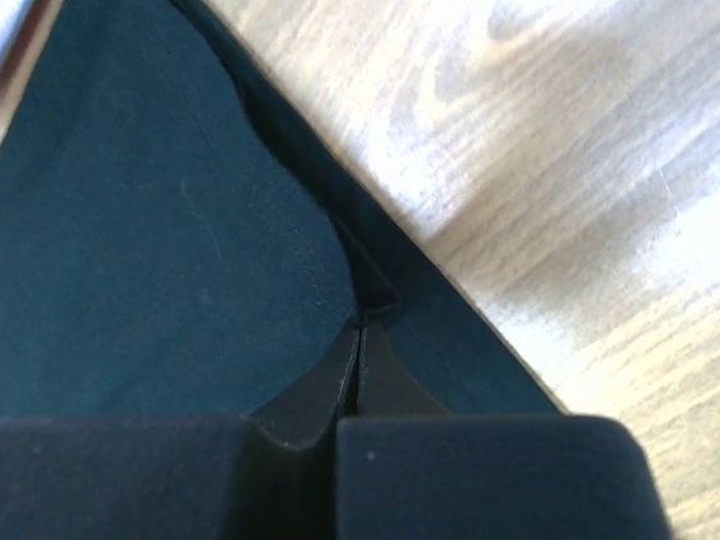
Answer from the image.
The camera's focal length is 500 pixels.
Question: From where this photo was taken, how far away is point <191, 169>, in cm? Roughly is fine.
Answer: 17

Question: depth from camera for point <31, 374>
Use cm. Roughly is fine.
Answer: 24

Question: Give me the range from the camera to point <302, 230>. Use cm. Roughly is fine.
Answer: 17

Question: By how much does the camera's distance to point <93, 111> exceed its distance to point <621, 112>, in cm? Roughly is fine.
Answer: 4

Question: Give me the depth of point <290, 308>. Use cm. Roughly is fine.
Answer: 18

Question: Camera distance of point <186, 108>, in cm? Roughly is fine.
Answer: 17

